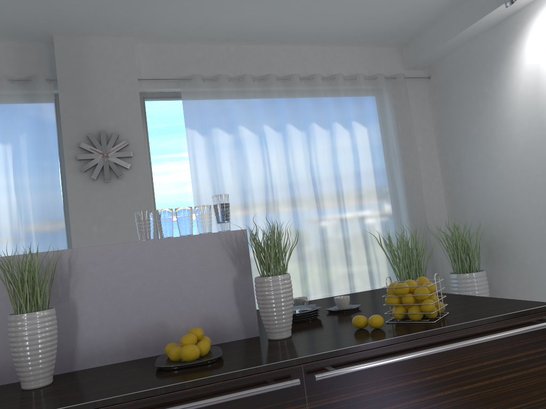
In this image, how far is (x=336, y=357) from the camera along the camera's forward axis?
1.55m

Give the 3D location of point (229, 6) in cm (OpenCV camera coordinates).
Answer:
(-41, -188, 446)

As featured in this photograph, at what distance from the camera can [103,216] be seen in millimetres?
4535

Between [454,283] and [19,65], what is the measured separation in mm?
4998

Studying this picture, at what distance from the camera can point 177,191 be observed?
5065 millimetres

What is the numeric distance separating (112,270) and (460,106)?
4886mm

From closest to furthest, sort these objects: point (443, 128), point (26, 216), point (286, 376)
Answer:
point (286, 376), point (26, 216), point (443, 128)

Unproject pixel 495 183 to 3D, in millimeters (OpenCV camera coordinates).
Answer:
(2427, -224, 5156)

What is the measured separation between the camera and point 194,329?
1.69 m

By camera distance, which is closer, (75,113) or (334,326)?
(334,326)

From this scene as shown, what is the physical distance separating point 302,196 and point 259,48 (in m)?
1.77

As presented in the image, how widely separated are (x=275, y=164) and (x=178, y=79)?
1.37 meters

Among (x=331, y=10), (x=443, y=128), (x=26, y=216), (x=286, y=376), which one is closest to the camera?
(x=286, y=376)

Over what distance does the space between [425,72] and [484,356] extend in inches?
199

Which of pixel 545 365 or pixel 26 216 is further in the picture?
pixel 26 216

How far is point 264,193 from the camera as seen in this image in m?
5.11

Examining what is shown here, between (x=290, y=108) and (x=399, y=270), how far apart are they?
2166 millimetres

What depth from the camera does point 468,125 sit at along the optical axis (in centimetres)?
545

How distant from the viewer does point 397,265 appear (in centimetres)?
508

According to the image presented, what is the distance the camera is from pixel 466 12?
4928 millimetres

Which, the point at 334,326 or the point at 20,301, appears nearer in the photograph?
the point at 20,301

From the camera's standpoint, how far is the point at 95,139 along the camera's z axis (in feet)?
14.9

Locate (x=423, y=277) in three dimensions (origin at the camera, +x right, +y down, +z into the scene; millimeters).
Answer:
(621, 302, 1949)
